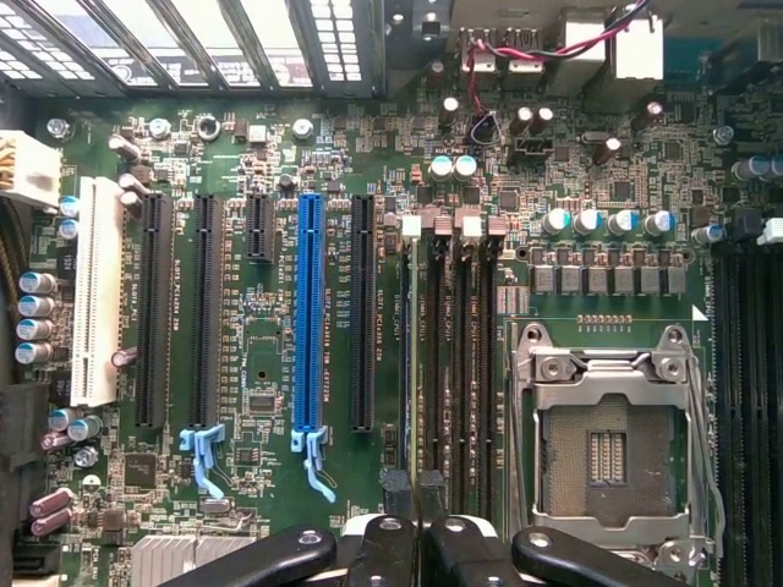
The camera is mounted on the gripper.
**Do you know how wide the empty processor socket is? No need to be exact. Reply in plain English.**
I'd put it at 48 mm.

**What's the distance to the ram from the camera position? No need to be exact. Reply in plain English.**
I'd say 182 mm.

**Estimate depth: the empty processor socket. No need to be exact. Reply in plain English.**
Looks like 186 mm.

